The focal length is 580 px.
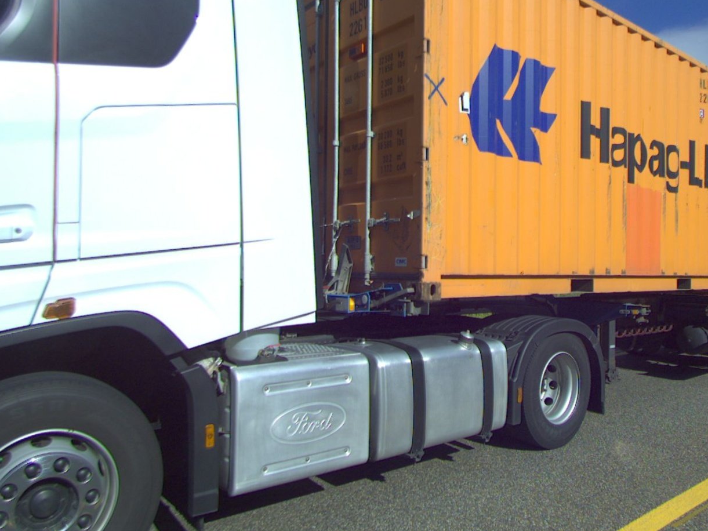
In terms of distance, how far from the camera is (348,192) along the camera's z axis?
4733 mm

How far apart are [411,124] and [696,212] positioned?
4.17m

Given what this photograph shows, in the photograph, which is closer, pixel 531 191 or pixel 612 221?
pixel 531 191

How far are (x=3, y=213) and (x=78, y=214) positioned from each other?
0.27m

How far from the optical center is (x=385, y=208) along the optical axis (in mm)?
4293

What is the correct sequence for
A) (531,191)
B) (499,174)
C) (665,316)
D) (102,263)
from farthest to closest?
(665,316), (531,191), (499,174), (102,263)

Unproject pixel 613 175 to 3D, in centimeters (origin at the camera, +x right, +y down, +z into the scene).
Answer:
(243, -81, 521)

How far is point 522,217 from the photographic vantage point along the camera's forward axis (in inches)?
176

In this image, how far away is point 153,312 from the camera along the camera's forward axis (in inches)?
108

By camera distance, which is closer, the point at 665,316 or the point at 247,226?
the point at 247,226

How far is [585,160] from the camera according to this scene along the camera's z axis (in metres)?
5.00

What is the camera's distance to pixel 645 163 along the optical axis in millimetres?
5516

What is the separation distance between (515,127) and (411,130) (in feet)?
2.95

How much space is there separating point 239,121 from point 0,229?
117 centimetres

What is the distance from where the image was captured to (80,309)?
8.39 ft

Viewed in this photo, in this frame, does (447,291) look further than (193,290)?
Yes

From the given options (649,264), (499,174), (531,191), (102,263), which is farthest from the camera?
(649,264)

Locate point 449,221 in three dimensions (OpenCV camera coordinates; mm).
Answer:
(668, -294, 3947)

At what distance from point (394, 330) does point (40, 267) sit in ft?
8.70

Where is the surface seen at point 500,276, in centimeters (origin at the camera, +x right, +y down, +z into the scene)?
(112, 8, 432)

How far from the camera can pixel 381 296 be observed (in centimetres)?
417

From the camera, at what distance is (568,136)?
485cm

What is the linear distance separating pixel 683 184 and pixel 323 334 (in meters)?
4.46
